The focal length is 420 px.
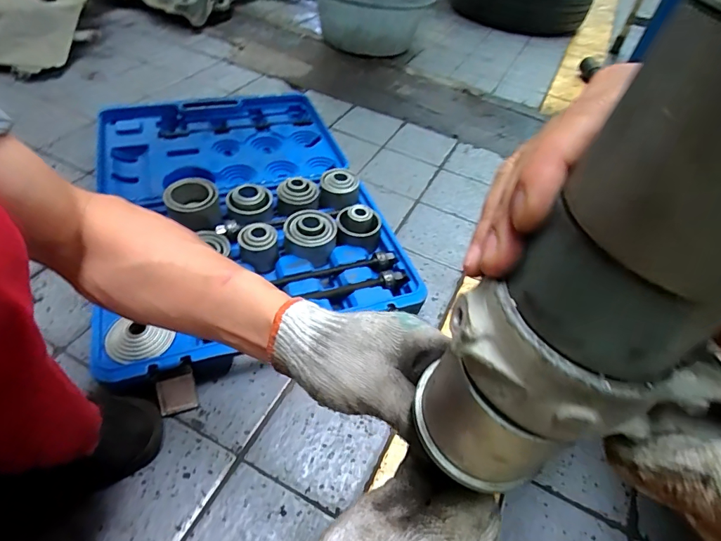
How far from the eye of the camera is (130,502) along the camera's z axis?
483 millimetres

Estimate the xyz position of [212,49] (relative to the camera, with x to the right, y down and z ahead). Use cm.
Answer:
(-47.3, -70.6, 135.2)

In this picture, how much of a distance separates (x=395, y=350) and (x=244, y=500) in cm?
34.7

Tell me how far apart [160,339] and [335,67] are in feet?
3.401

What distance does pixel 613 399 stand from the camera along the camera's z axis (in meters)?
0.138

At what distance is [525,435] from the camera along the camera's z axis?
0.170 meters

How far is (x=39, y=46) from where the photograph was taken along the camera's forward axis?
118.0 cm

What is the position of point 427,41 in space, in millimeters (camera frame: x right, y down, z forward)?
(244, -832, 1538)

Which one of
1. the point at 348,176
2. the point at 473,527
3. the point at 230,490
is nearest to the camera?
the point at 473,527

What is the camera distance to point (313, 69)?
1289 millimetres

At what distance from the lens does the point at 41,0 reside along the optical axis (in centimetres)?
130.6

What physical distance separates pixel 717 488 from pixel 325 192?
0.719 meters

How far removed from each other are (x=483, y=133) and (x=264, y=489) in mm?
979

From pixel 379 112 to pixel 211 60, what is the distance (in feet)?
1.868

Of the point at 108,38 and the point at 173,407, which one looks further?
the point at 108,38

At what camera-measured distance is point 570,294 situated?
13.1 centimetres

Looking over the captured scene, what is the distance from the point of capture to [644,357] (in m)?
0.132

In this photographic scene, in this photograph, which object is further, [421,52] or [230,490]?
[421,52]

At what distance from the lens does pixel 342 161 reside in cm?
89.5

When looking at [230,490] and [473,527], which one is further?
[230,490]

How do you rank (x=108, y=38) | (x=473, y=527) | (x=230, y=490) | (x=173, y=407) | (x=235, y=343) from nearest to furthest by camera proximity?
(x=473, y=527) → (x=235, y=343) → (x=230, y=490) → (x=173, y=407) → (x=108, y=38)

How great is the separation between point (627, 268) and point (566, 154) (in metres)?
0.044

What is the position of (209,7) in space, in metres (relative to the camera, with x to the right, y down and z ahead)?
(-0.534, -0.928, 1.492)
